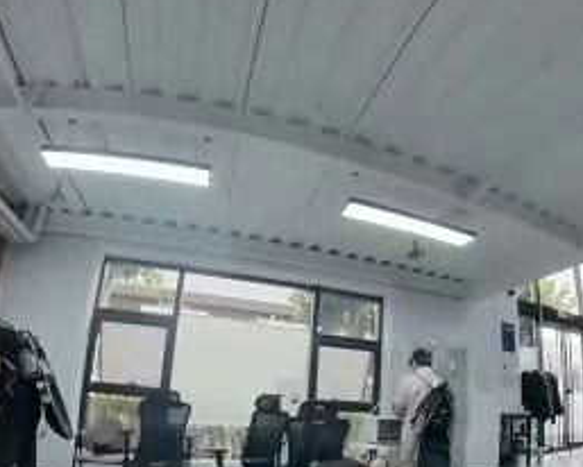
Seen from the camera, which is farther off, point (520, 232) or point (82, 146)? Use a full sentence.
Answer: When point (520, 232) and point (82, 146) are compared by camera distance, the farther is point (520, 232).
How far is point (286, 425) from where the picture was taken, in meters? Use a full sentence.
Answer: Point (286, 425) appears at a camera distance of 2.42 m.
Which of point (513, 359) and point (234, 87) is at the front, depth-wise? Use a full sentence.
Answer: Point (513, 359) and point (234, 87) differ in depth, and the closer of them is point (234, 87).
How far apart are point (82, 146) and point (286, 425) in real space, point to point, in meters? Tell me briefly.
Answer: Straight-line distance, point (82, 146) to point (286, 425): 2.82 m.
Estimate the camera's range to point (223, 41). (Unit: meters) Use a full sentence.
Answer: Looking through the camera, point (223, 41) is about 1.95 m away.
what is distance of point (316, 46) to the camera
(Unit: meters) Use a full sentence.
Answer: The camera is separated from point (316, 46) by 1.92 m.
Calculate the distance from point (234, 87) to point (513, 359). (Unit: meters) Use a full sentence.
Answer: From point (234, 87) to point (513, 359) it is 5.24 m.
